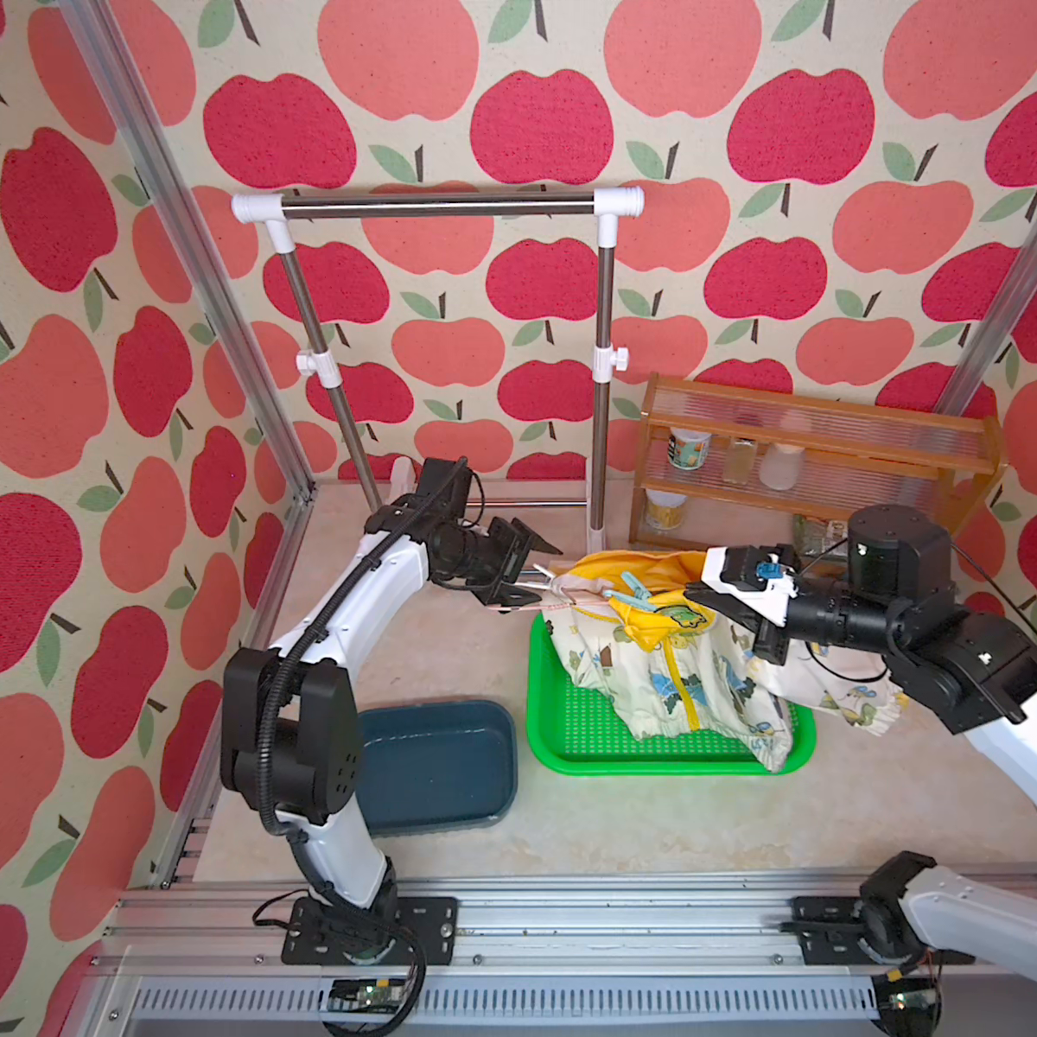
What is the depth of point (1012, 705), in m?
0.435
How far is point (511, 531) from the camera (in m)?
0.776
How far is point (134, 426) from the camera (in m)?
0.785
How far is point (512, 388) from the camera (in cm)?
111.4
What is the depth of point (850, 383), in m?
1.111
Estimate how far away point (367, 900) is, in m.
0.637
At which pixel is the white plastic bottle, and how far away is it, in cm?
(781, 464), 100.8 cm
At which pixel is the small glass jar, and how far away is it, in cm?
(741, 449), 97.0 cm
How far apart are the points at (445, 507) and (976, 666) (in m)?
0.517
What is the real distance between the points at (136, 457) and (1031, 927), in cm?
105.8
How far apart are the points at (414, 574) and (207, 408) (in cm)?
58.4
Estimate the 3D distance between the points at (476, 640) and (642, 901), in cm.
43.8
